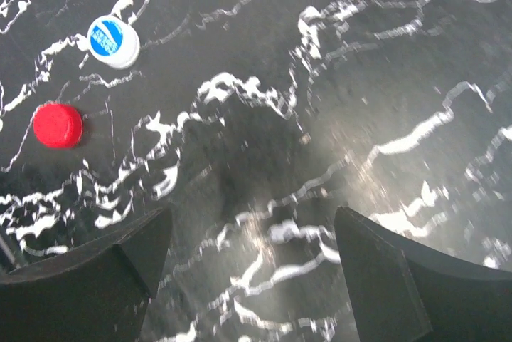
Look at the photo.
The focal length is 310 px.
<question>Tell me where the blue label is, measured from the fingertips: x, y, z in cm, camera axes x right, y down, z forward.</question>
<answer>[-9.7, -11.2, 5.3]</answer>
